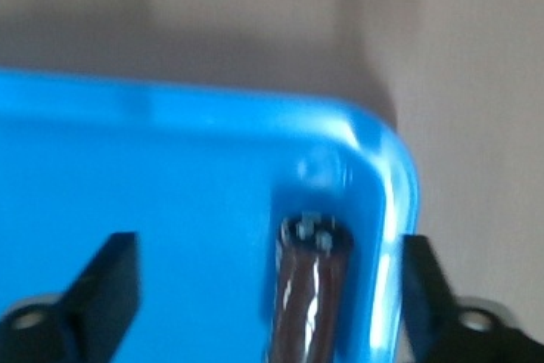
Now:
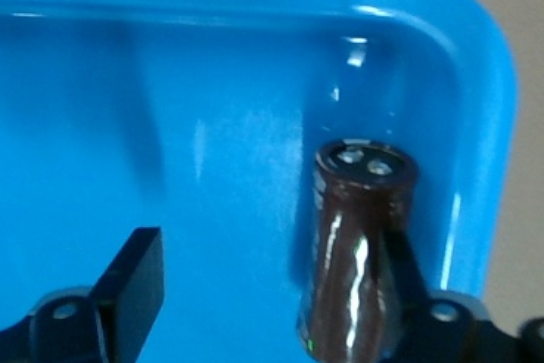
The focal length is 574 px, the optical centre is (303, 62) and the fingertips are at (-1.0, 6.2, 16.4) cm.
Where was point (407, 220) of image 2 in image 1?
[344, 282]
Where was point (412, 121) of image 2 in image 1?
[351, 206]
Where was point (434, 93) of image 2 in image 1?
[364, 189]
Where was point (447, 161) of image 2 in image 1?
[371, 241]
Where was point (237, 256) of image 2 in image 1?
[218, 301]
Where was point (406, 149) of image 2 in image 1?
[347, 226]
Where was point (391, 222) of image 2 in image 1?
[332, 282]
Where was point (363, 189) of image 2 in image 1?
[309, 258]
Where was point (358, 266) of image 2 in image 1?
[307, 314]
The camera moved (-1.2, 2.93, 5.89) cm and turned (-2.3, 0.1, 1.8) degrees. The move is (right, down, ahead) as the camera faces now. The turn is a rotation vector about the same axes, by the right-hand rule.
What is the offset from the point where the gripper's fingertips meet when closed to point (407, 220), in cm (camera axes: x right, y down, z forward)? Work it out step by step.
Same point in image 1: (344, 282)
Lens distortion: small
Without the rotation = (344, 282) rotated by (2.3, -0.1, -1.8) degrees = (349, 255)
Disparity in x = 349 − 407 = -58 px
Pixels from centre = 349 − 303 = 46 px
Depth = (focal length × move right − pixels from centre × move ahead) ÷ disparity = (574 × (-1.2) − 46 × 5.89) ÷ (-58) = (-688.8 − 270.94) ÷ (-58) = -959.74 ÷ (-58) = 16.5 cm
Right of the camera = (x − centre x) × depth ÷ focal length = (407 − 303) × 16.5 ÷ 574 = 3.0 cm
Down from the camera = (y − centre y) × depth ÷ focal length = (220 − 62) × 16.5 ÷ 574 = 4.5 cm
Offset = (right, down, depth) − fingertips = (3.0, 4.5, 16.5) − (-1.0, 6.2, 16.4) = (4.0, -1.7, 0.1) cm
Between the fingers? maybe
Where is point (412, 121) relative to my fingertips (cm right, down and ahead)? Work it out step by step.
Same point in image 1: (351, 206)
Lens distortion: small
Without the rotation = (351, 206) rotated by (2.3, -0.1, -1.8) degrees = (354, 180)
Disparity in y = 180 − 121 = 59 px
Pixels from centre = 180 − 62 = 118 px
Depth = (focal length × move down − pixels from centre × move ahead) ÷ disparity = (574 × 2.93 − 118 × 5.89) ÷ 59 = (1681.82 − 695.02) ÷ 59 = 986.8 ÷ 59 = 16.7 cm
Right of the camera = (x − centre x) × depth ÷ focal length = (412 − 303) × 16.7 ÷ 574 = 3.2 cm
Down from the camera = (y − centre y) × depth ÷ focal length = (121 − 62) × 16.7 ÷ 574 = 1.7 cm
Offset = (right, down, depth) − fingertips = (3.2, 1.7, 16.7) − (-1.0, 6.2, 16.4) = (4.2, -4.5, 0.3) cm
Between the fingers? no
